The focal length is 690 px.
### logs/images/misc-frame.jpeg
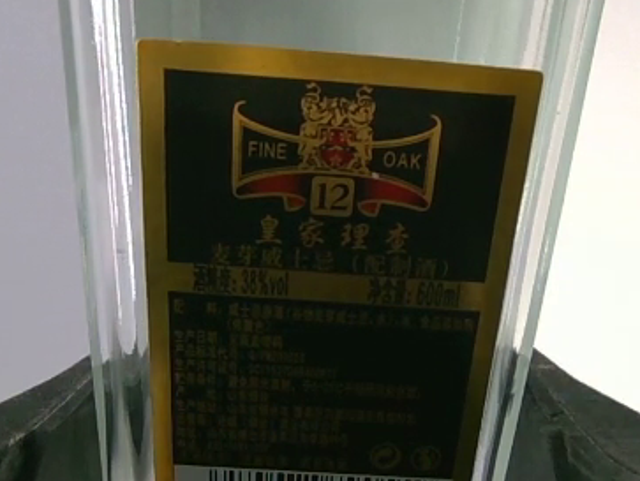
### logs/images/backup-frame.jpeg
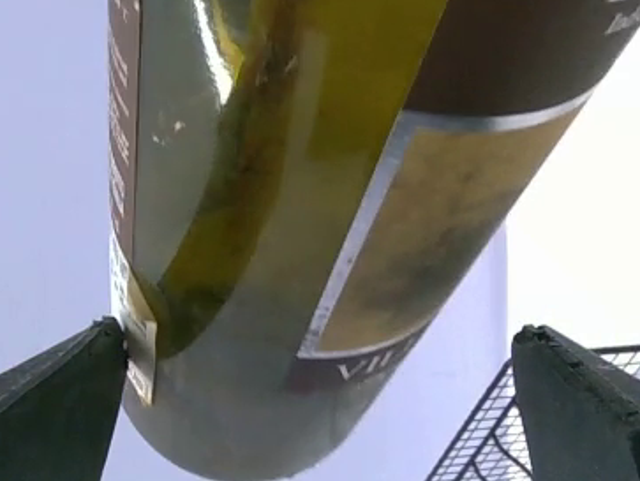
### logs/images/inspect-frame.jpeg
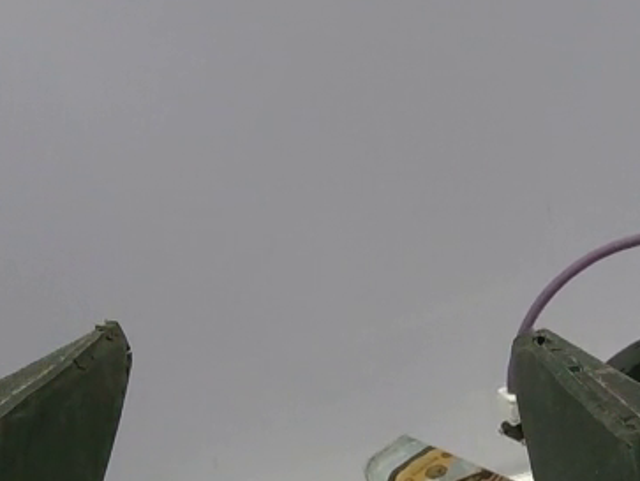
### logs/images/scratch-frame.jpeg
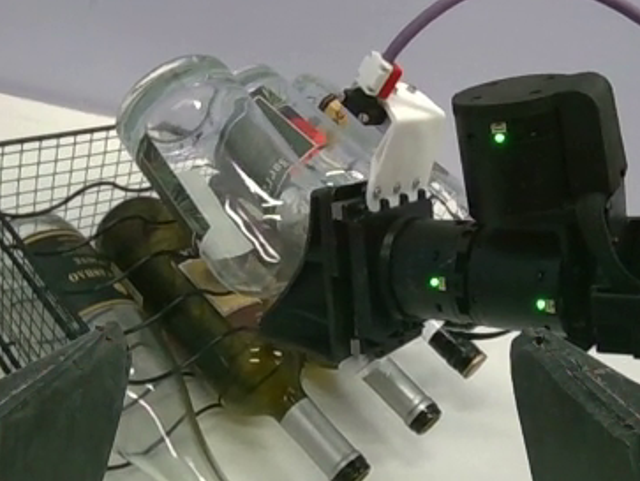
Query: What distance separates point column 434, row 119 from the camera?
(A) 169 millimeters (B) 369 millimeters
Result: B
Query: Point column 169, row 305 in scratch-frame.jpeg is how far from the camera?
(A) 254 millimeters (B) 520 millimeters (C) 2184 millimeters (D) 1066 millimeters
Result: B
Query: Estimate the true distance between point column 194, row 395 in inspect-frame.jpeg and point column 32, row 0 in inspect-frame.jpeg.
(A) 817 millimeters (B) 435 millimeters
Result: B
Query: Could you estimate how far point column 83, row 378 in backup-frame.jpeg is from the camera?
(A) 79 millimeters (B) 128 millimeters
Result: B
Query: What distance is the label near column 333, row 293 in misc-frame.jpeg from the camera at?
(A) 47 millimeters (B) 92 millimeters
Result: B
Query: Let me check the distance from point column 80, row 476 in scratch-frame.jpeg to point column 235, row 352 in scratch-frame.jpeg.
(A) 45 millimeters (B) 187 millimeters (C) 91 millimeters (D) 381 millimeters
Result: D
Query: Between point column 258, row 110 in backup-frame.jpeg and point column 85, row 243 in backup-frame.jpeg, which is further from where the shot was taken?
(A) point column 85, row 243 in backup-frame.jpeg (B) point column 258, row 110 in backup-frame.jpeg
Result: A
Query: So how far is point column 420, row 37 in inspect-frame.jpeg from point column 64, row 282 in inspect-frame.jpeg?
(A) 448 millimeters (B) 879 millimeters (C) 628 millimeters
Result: A
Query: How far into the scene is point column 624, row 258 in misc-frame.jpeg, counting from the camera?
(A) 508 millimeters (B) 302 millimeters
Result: A
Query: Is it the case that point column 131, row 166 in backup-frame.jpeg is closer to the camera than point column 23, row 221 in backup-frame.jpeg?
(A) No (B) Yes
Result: B
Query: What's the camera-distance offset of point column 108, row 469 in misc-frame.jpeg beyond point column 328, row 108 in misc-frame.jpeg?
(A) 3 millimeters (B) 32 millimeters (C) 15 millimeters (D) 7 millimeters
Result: B
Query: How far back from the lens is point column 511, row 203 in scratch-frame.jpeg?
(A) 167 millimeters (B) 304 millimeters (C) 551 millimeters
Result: B
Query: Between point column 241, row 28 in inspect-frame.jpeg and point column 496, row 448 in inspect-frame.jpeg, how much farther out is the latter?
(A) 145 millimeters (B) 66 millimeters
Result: A
